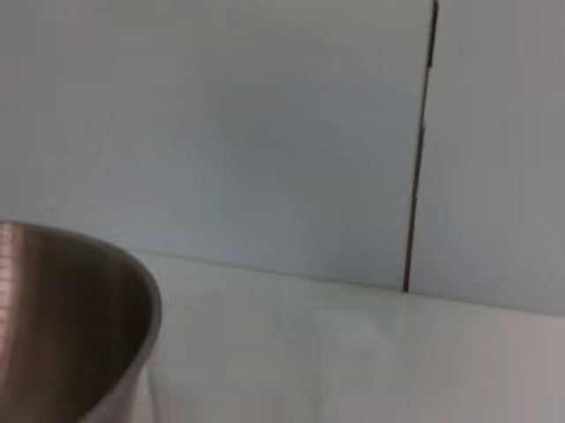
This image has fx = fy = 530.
<question>Taking the point at (x=456, y=137) as the reference, how far behind it is the point at (x=20, y=85) in depth? I need it in inches.</question>
<answer>4 inches</answer>
<question>Estimate depth: the point at (x=234, y=263). I need it in inches.</question>
<answer>18 inches</answer>
<question>is the point at (x=363, y=153) closer than 20 inches to the camera
Yes or no?</question>
<answer>yes</answer>
<question>Between the point at (x=234, y=263) and the point at (x=363, y=153), how far is it? I need it in inches.</question>
<answer>6 inches</answer>
<question>Which one's further back, the point at (x=249, y=229) or the point at (x=539, y=196)?</question>
<answer>the point at (x=249, y=229)</answer>
<question>What is the true 3D distance from the point at (x=249, y=229) to the point at (x=20, y=85)? I need it in inches.</question>
<answer>10 inches</answer>
<question>What depth does the camera see the point at (x=105, y=77) at? I need it in inches.</question>
<answer>17 inches</answer>
